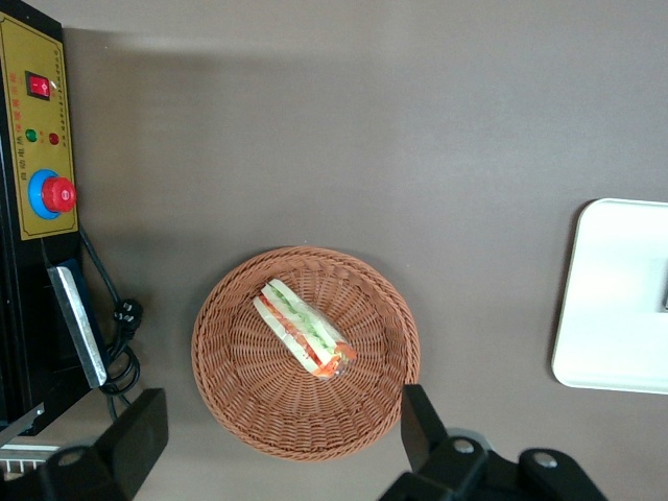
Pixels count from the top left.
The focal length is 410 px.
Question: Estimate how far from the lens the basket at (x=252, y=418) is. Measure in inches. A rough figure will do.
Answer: 22 in

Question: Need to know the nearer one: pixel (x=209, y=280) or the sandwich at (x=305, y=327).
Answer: The sandwich at (x=305, y=327)

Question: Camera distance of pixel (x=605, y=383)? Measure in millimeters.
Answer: 577 mm

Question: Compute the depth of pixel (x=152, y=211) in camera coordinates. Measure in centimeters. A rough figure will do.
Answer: 55 cm

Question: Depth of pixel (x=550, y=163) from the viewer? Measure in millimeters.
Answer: 527 mm

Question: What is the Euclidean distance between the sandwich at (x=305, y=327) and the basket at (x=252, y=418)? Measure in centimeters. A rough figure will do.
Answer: 19 cm

